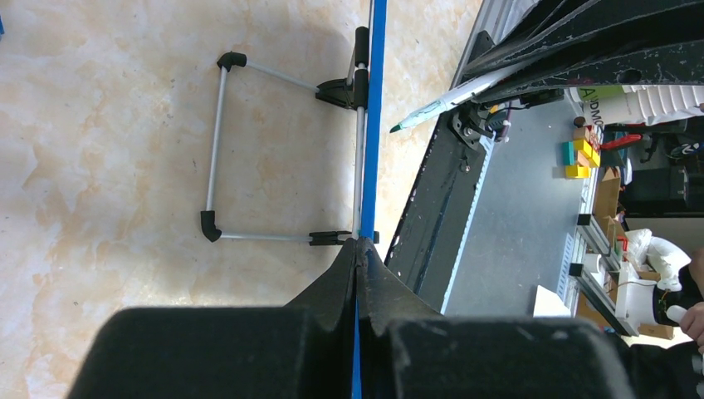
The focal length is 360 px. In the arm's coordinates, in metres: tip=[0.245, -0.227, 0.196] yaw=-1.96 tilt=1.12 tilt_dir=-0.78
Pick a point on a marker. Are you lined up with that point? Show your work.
Marker: at (465, 91)
Where the gripper would land, going straight down: (217, 242)
Offset right in the image ≈ 0.077 m
Offset up in the image ≈ 0.088 m
Image right, in the arm's axes = (cos(yaw), sin(yaw)) = (cos(-1.96), sin(-1.96)) = (-0.379, -0.925)
Image up, in the arm's axes = (-sin(yaw), cos(yaw)) = (0.925, -0.379)
Move = offset right × image right + offset up × image up = 0.077 × (-0.379, -0.925) + 0.088 × (0.925, -0.379) = (0.052, -0.105) m
Target = tip + move = (0.245, -0.227) + (0.052, -0.105) = (0.297, -0.332) m
Length of the move = √(0.052² + (-0.105)²) = 0.117 m
Lined up (within 0.02 m)? 0.117 ≥ 0.02, so no
